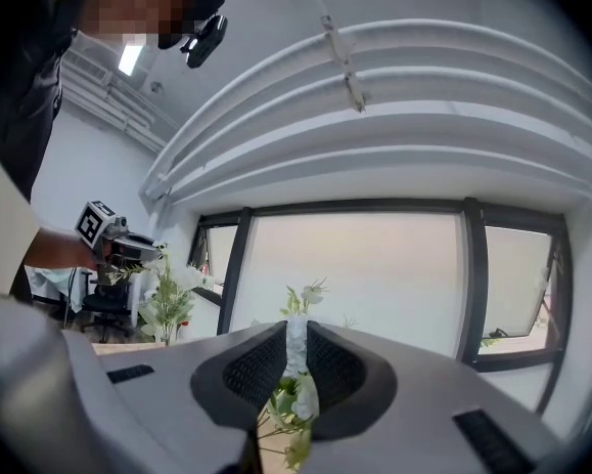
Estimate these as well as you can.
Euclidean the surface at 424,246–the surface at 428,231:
0.090 m
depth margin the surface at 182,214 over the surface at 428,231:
0.935 m
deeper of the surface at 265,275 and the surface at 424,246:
the surface at 265,275
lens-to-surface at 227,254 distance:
1.499 m
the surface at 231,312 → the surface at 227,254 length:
0.575 m
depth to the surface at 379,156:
0.619 m
